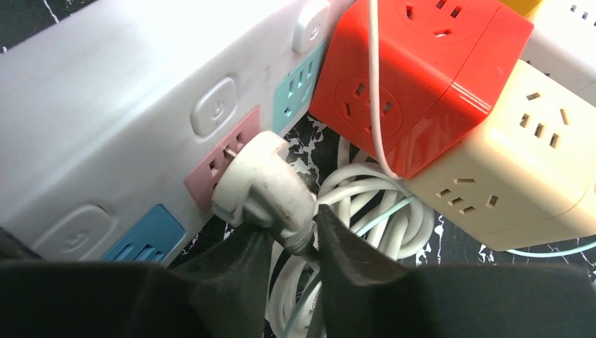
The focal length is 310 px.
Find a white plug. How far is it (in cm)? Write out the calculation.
Position in the image: (261, 193)
Edges: (228, 167), (314, 208)
Apparent size = sqrt((314 - 228)^2 + (208 - 167)^2) = 95 px
Physical size ≈ 3.5 cm
Depth = focal length * physical size / apparent size = 310 * 3.5 / 95 = 11.4 cm
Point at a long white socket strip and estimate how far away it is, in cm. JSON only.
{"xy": [114, 127], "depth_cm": 6.5}
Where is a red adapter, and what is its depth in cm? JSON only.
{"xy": [452, 41], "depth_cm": 12.2}
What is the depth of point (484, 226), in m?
0.153
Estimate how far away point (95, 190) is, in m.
0.071
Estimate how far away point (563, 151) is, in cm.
12.3
